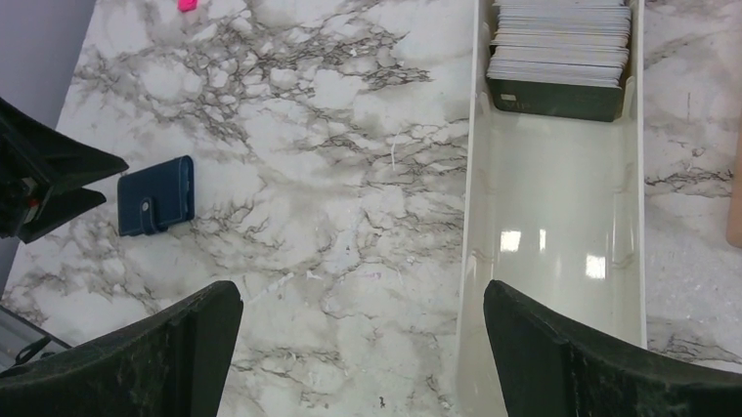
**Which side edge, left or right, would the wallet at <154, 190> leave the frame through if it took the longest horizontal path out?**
right

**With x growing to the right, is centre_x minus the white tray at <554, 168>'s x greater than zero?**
no

